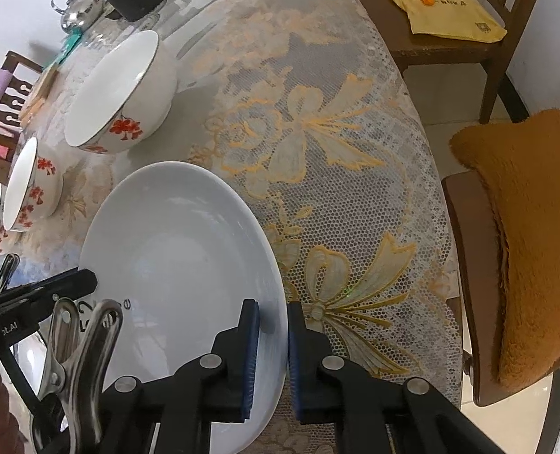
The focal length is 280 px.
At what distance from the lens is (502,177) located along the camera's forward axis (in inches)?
14.57

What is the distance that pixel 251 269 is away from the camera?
130 millimetres

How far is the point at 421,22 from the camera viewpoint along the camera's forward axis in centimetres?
48.6

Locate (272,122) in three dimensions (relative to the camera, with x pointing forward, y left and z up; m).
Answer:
(0.187, 0.005, 0.075)

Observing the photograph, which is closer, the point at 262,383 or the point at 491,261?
the point at 262,383

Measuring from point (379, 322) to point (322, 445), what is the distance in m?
0.086

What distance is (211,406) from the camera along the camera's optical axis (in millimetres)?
61

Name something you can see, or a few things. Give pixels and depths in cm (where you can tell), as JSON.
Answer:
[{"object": "plate", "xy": [179, 251], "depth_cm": 15.5}, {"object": "orange cushion", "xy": [544, 242]}, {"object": "kettle", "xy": [76, 13]}]

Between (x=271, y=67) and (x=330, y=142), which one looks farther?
(x=271, y=67)

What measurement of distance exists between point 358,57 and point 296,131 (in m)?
0.082

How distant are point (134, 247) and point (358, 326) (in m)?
0.146

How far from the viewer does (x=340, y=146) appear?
16.7 centimetres

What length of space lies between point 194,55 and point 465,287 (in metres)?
0.510

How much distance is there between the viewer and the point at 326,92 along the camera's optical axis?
0.586 feet

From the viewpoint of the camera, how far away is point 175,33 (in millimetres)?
271

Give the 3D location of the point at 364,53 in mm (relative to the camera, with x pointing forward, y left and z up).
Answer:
(177, -66, 135)

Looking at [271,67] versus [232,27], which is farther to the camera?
[232,27]

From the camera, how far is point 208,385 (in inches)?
2.67
